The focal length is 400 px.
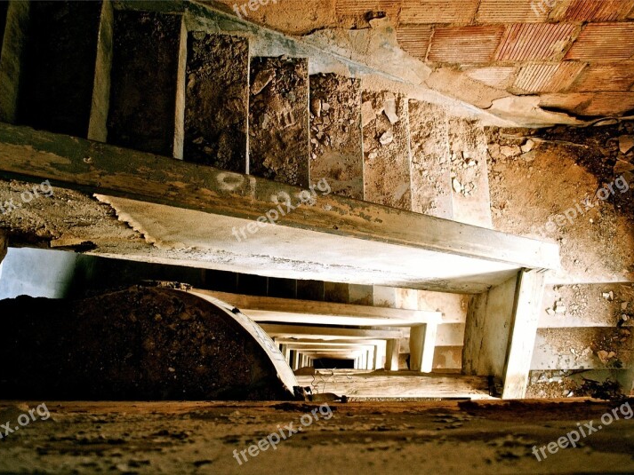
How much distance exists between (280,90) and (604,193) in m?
3.18

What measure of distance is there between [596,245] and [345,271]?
2.63 metres

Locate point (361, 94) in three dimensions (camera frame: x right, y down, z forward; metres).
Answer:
(0.32, -1.03, 2.85)

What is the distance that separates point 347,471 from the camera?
86cm

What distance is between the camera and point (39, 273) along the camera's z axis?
11.2ft

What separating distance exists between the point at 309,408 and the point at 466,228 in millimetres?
1280

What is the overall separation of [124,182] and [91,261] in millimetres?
3340

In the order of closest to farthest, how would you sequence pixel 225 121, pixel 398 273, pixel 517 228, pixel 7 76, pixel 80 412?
pixel 80 412 → pixel 7 76 → pixel 225 121 → pixel 398 273 → pixel 517 228

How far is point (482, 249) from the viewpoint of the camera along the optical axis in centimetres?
219

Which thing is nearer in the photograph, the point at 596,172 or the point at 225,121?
the point at 225,121

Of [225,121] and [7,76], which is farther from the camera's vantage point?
[225,121]

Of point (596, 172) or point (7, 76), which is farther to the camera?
point (596, 172)

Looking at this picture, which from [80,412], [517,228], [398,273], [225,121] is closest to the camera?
[80,412]

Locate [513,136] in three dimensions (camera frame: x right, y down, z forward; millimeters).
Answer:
(1749, -905, 3598)

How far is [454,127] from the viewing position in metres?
3.39

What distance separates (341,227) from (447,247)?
64 centimetres

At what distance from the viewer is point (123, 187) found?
4.49ft

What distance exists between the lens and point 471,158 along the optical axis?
11.3ft

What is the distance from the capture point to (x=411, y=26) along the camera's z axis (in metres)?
2.50

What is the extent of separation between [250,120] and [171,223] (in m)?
0.96

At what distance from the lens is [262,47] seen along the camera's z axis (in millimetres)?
2454

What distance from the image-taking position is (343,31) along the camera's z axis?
98.3 inches

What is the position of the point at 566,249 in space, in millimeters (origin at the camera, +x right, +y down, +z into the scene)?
(2263, 105, 3677)
